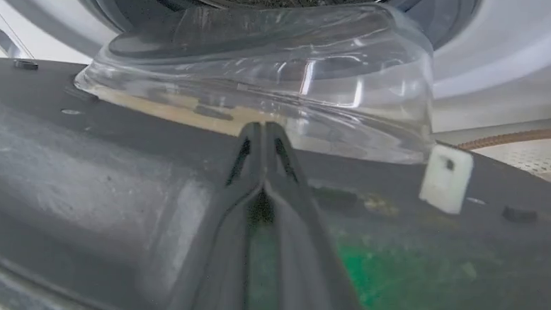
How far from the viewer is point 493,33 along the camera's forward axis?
11.25 inches

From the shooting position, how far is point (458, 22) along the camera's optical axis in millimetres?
273

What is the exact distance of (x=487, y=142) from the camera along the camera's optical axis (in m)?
0.467

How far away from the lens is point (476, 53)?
323 mm

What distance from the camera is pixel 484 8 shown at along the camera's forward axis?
0.253m

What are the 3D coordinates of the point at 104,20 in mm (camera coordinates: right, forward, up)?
(-160, 304, 125)

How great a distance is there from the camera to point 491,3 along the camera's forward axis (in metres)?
0.246

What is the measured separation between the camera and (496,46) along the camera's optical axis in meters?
0.306

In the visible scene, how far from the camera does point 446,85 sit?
1.309ft

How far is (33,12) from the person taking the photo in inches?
11.61

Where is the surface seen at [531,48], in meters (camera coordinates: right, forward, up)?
(0.217, 0.291, 0.090)
